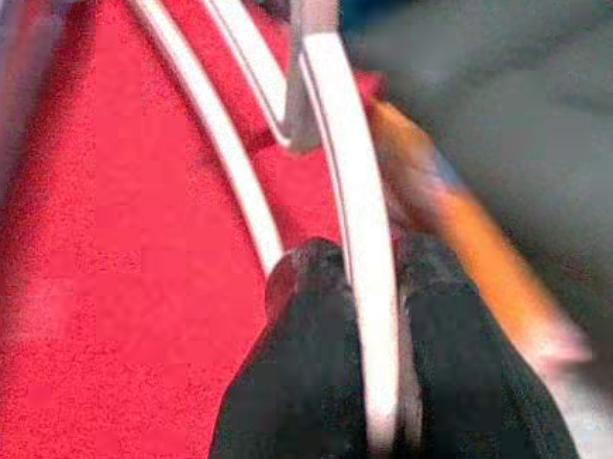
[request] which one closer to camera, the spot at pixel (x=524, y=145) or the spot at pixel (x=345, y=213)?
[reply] The spot at pixel (x=345, y=213)
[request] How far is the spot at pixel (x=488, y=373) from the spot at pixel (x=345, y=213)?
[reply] 1.1in
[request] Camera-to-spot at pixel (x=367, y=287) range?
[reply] 2.8in
